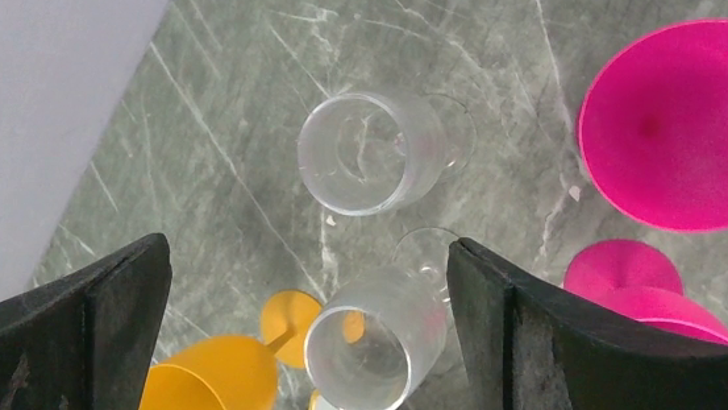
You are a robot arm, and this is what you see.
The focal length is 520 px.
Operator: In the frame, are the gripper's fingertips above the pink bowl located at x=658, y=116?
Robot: No.
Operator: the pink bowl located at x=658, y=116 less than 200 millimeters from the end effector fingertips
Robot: No.
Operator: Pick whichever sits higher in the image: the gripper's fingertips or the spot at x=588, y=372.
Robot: The gripper's fingertips.
